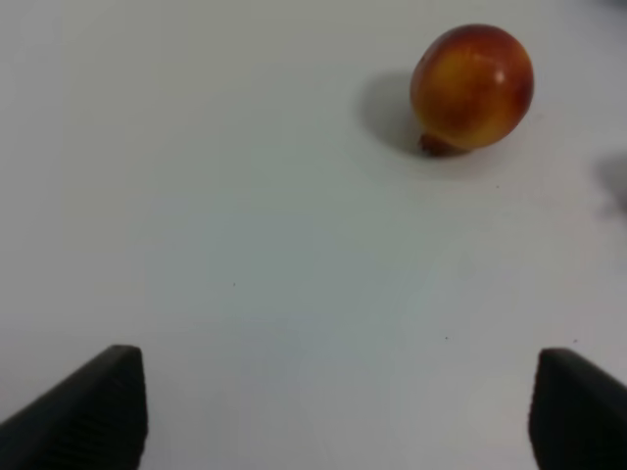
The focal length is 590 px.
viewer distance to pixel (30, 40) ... 46 centimeters
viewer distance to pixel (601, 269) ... 38 centimeters
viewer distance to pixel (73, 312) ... 35 centimeters
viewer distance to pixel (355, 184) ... 40 centimeters
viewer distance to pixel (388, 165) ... 41 centimeters
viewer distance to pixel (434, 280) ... 37 centimeters
